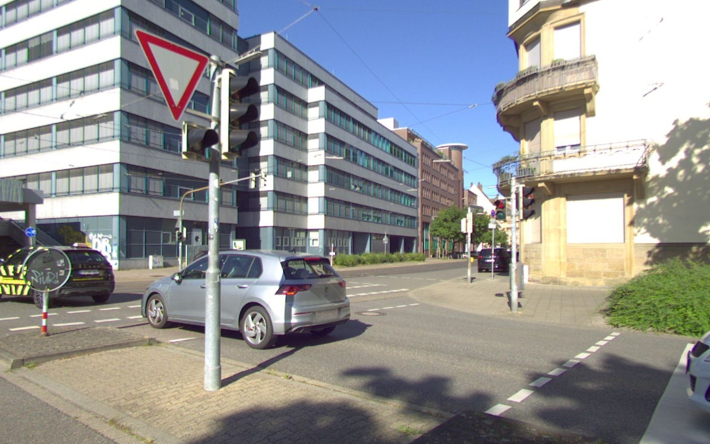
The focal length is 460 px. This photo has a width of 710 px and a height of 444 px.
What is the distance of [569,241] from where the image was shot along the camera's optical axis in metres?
19.4

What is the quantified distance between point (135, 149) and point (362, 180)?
36.6m

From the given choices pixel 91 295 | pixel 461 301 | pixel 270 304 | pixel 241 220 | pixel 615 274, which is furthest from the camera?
pixel 241 220

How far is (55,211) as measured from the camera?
35.6 metres

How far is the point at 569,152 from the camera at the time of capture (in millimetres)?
19581

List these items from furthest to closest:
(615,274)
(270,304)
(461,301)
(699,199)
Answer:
(615,274) > (699,199) > (461,301) > (270,304)

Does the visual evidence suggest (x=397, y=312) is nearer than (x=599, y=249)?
Yes

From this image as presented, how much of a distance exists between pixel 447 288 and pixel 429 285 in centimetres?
186

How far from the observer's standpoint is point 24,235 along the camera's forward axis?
112ft

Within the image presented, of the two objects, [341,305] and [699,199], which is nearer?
[341,305]

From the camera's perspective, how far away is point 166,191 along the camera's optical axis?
37.1m

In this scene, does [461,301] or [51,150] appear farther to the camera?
[51,150]

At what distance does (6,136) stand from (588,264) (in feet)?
150

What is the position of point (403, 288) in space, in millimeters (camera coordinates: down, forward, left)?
(2709, 19536, -1976)

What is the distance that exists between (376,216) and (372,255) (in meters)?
15.5

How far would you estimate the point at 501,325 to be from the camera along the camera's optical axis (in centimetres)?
999

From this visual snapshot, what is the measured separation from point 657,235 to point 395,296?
9.78 meters

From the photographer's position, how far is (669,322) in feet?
31.0

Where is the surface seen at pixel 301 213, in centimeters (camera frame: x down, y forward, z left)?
(-96, 5476, 646)

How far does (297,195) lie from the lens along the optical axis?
53992mm

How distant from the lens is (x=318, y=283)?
275 inches

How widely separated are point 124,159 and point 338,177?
98.2 ft

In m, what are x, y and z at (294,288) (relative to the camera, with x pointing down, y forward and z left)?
(0.95, 6.69, 0.90)
